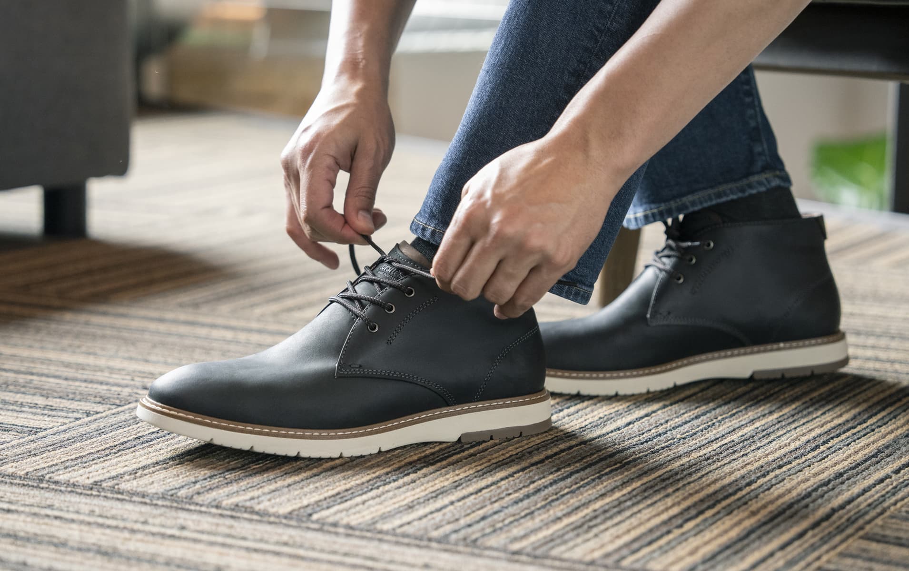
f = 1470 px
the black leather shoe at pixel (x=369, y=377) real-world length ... 29 centimeters
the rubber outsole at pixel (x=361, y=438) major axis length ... 29 centimeters
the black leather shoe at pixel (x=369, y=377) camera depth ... 105 centimeters
